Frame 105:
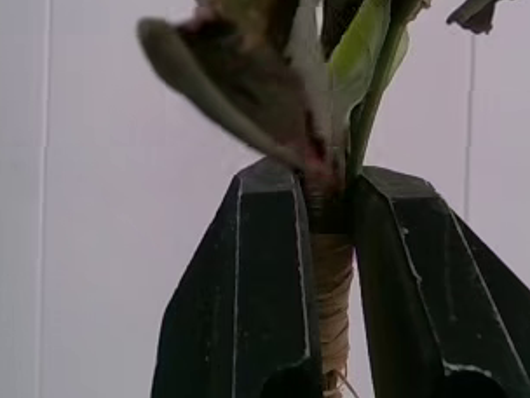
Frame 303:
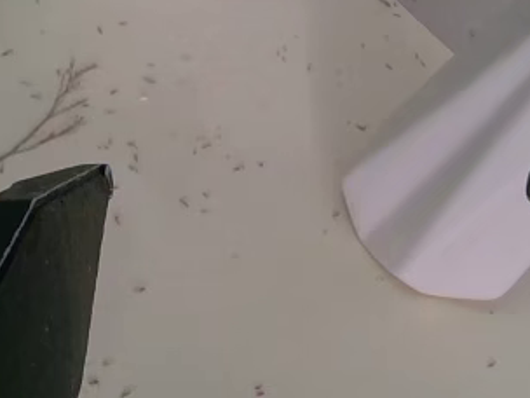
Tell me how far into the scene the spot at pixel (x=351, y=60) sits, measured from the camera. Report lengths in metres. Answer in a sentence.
The image puts the spot at pixel (x=351, y=60) at a depth of 0.324 m.
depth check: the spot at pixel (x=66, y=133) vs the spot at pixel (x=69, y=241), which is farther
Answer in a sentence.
In this photo, of the spot at pixel (x=66, y=133) and the spot at pixel (x=69, y=241), the more distant one is the spot at pixel (x=66, y=133).
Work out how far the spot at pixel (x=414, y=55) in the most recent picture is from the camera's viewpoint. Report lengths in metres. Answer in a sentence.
The distance between the lens and the spot at pixel (x=414, y=55) in the most recent picture is 0.347 m.
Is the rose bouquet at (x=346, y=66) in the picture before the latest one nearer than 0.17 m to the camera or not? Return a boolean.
true
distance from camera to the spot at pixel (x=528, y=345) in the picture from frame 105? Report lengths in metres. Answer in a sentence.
The spot at pixel (x=528, y=345) in the picture from frame 105 is at a depth of 0.067 m.
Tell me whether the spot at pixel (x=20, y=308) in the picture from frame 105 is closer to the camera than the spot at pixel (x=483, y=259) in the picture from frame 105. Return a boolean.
false
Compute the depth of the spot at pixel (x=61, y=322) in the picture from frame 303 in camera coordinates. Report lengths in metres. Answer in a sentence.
As far as I can tell, the spot at pixel (x=61, y=322) in the picture from frame 303 is 0.084 m from the camera.
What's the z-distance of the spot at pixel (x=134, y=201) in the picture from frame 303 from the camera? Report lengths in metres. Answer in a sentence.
The spot at pixel (x=134, y=201) in the picture from frame 303 appears at a camera distance of 0.234 m.
